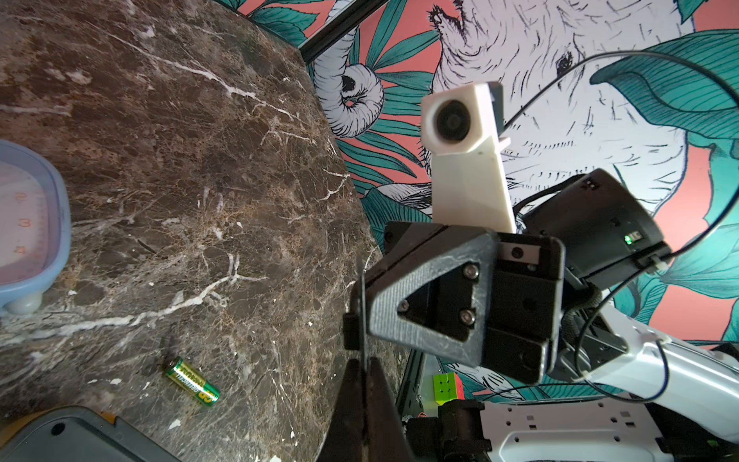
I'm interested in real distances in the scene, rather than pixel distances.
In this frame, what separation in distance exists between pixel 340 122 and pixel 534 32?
0.450 meters

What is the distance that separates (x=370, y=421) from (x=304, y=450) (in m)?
0.308

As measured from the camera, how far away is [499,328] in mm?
140

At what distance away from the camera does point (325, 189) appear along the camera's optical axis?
20.38 inches

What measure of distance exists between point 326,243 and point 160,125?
273mm

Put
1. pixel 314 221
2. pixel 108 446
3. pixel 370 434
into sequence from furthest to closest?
pixel 314 221
pixel 108 446
pixel 370 434

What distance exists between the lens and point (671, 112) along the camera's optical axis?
47.4cm

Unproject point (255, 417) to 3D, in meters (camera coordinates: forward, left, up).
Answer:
(0.265, 0.114, -0.174)

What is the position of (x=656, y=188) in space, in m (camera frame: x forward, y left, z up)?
(0.509, -0.543, 0.076)

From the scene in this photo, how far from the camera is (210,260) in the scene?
10.62 inches

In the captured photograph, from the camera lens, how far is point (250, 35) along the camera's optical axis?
44.8 cm

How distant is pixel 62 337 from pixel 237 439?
0.521 ft

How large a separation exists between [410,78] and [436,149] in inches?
21.60

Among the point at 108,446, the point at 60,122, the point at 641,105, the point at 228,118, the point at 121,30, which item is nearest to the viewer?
the point at 108,446

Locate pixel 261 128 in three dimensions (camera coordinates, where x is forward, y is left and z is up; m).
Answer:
(0.403, 0.169, 0.150)

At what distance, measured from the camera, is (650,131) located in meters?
0.489

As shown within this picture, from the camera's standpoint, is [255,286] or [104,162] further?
[255,286]

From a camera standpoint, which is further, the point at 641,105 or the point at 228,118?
the point at 641,105

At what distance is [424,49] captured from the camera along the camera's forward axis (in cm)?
58.6

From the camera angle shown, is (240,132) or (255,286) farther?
(240,132)

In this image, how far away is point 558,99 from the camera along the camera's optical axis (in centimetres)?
52.3

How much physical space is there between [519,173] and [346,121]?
434 mm

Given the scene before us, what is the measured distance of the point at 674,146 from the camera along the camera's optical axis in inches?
19.07
